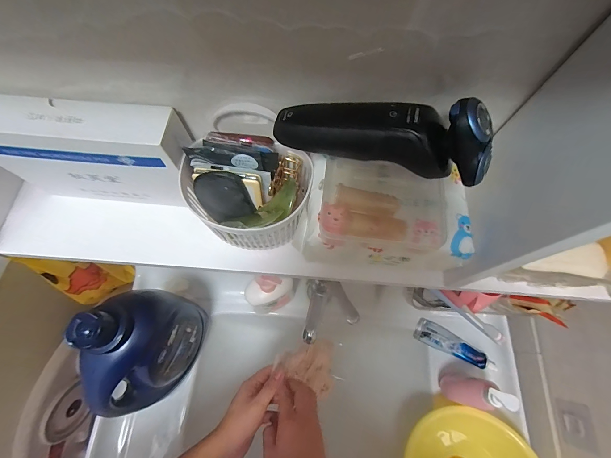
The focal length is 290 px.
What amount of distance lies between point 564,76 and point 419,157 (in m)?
0.097

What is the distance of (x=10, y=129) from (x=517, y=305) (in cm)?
71.3

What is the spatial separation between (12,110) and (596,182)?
41.2cm

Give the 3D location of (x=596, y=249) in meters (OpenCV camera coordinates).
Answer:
(0.271, 0.019, 0.270)

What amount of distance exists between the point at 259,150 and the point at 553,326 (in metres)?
0.631

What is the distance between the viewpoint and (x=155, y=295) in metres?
0.473

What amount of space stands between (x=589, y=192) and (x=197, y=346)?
0.614 meters

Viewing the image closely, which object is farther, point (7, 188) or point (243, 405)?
point (243, 405)

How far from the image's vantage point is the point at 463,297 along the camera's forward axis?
0.528 meters

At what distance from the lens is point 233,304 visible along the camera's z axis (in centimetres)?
66.9

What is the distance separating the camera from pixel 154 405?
0.566 meters

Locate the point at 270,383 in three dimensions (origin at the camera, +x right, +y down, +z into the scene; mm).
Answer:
(-54, 239, 450)

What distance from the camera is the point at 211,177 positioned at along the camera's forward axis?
0.252 m

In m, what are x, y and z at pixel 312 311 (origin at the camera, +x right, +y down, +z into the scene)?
(0.013, 0.150, 0.527)

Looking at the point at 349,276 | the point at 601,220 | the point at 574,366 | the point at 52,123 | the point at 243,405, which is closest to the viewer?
the point at 601,220

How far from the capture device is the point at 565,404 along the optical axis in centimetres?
50.4

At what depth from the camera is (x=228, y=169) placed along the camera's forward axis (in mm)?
264

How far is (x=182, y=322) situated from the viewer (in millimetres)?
487

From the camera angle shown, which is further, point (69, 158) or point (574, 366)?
point (574, 366)

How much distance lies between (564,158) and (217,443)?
0.500 m

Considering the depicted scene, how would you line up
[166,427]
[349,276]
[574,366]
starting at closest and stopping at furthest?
[349,276], [574,366], [166,427]

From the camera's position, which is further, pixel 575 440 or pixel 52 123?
pixel 575 440

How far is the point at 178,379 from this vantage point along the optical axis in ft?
1.831
